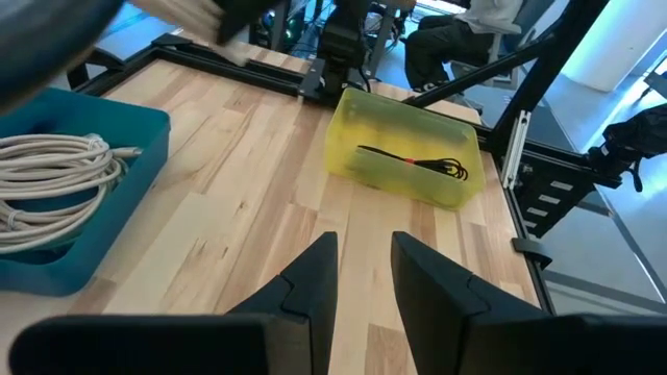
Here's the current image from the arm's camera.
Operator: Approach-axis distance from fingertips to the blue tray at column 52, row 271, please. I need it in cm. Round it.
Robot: Approximately 15 centimeters
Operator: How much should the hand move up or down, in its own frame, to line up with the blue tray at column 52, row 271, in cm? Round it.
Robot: 11 centimeters down
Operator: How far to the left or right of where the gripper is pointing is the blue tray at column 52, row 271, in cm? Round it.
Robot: 25 centimeters to the left
